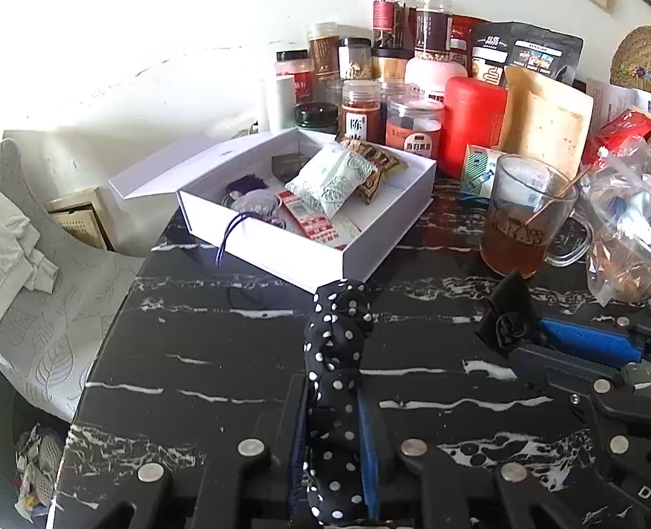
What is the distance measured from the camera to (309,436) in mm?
104

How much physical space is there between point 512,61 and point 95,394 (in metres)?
0.699

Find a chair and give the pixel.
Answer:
[40,298]

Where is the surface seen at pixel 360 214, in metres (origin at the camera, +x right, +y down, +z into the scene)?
(0.043, -0.062, 0.406)

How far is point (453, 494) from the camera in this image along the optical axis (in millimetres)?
56

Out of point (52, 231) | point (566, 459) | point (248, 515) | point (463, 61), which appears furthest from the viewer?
point (52, 231)

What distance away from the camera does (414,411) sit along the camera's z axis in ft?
0.730

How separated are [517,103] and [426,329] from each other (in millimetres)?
372

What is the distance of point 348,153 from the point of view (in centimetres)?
37.1

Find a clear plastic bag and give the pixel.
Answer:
[636,228]

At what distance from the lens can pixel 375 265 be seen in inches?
13.01

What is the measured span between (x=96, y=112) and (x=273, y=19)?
0.502 meters

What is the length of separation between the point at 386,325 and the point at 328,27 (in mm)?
550

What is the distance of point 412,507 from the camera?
0.060m

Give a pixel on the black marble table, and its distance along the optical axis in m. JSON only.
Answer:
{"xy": [207, 362], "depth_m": 0.262}

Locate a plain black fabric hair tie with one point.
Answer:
(505,319)

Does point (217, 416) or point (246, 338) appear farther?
point (246, 338)

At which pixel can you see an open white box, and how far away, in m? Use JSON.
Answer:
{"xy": [390, 222], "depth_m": 0.329}

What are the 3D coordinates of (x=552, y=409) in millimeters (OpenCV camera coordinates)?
(188, 115, 208)

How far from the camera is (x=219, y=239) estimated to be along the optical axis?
36.6 centimetres

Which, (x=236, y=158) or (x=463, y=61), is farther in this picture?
(x=463, y=61)

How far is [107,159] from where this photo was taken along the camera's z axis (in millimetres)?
735
